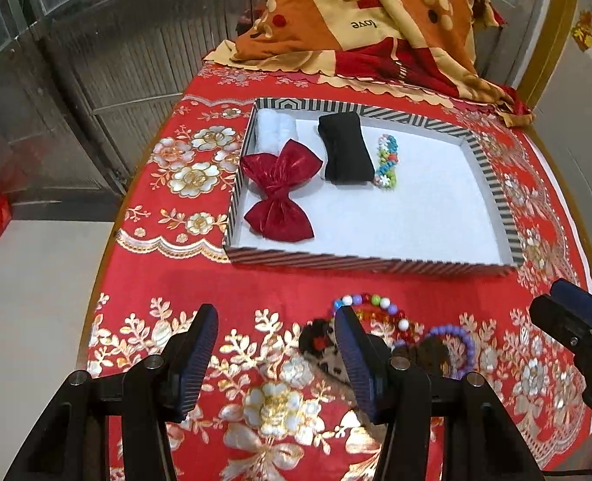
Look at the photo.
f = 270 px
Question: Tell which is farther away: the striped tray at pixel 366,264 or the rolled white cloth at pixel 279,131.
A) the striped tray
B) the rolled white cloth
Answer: B

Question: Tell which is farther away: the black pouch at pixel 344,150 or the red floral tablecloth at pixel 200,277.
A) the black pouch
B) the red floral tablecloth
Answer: A

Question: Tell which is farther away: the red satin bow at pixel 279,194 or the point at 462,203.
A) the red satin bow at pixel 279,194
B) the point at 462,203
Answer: B

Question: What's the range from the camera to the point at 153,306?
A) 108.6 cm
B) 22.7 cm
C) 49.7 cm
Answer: B

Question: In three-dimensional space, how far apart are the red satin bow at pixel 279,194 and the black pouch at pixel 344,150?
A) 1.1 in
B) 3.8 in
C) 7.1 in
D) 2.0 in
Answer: B

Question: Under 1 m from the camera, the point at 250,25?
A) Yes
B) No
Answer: A

